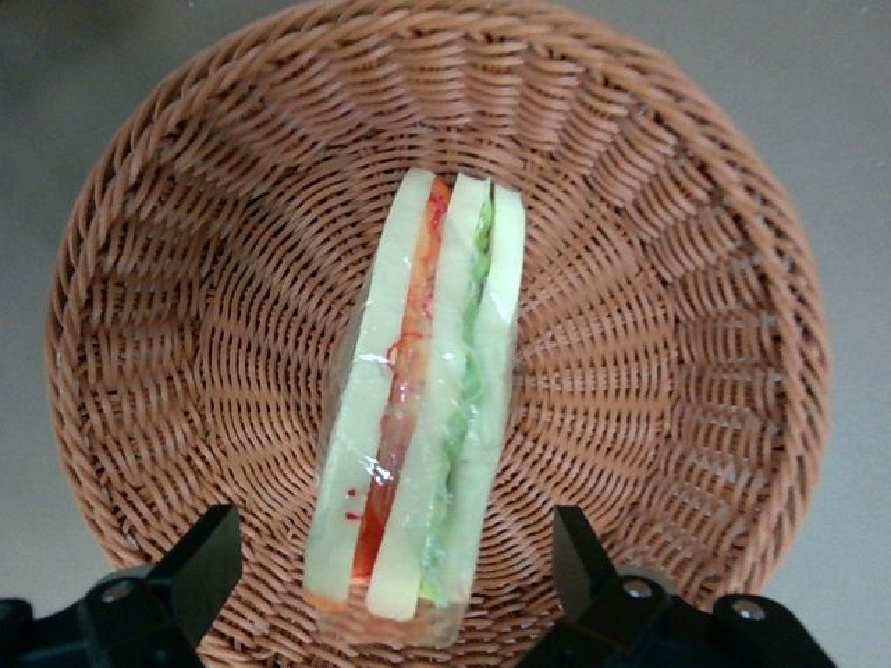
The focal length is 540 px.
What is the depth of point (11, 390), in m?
0.274
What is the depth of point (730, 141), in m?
0.173
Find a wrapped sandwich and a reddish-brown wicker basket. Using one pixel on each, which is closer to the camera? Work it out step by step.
Wrapped sandwich: at (426, 402), depth ≈ 15.4 cm
Reddish-brown wicker basket: at (180, 308), depth ≈ 24.1 cm
Comparison: 15.4 < 24.1
Answer: wrapped sandwich
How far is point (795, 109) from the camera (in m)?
0.223
